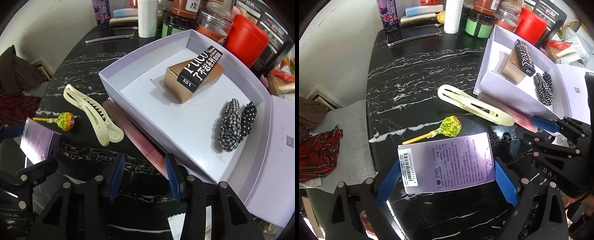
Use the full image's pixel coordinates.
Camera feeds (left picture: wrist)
Point (228, 69) is further than the gold carton at (184, 83) by how much?
Approximately 5.5cm
Is the pink tube at (145, 149) less than 30cm from the camera?
Yep
Find the distance between the gingham scrunchie at (228, 127) and the camera.
Approximately 12.3cm
If you measured from the camera, would point (90, 47) or the black carton at (200, 68) be closer?
The black carton at (200, 68)
what is distance of point (208, 188) to the camera
Approximately 6.6cm
